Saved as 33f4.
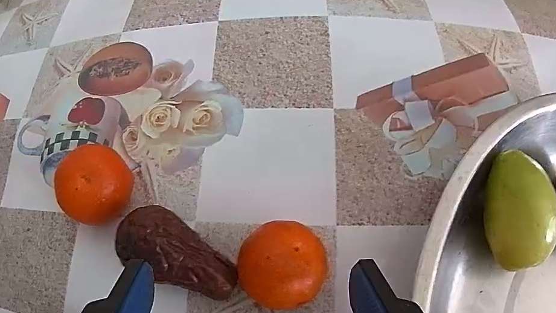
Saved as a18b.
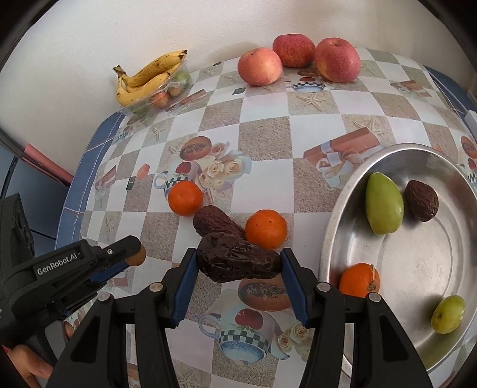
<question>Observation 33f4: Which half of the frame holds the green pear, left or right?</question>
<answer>right</answer>
